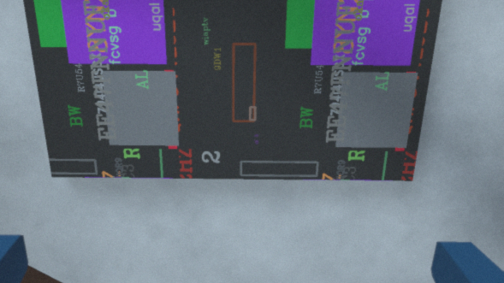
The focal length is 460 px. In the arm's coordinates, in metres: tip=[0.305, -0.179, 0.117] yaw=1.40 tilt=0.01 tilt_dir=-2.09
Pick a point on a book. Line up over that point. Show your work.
Book: at (233, 43)
Spot straight below the gripper: (235, 53)
Offset right in the image ≈ -0.002 m
Offset up in the image ≈ 0.006 m
Image right, in the arm's axes = (cos(yaw), sin(yaw)) = (cos(1.40), sin(1.40)) = (0.170, 0.985)
Image up, in the arm's axes = (-sin(yaw), cos(yaw)) = (-0.985, 0.170)
Move = offset right × image right + offset up × image up = -0.002 × (0.170, 0.985) + 0.006 × (-0.985, 0.170) = (-0.006, -0.001) m
Goal = tip + move = (0.305, -0.179) + (-0.006, -0.001) = (0.299, -0.180) m
Length of the move = √((-0.006)² + (-0.001)²) = 0.006 m
Lined up before moving (within 0.02 m)? 0.006 < 0.02, so yes
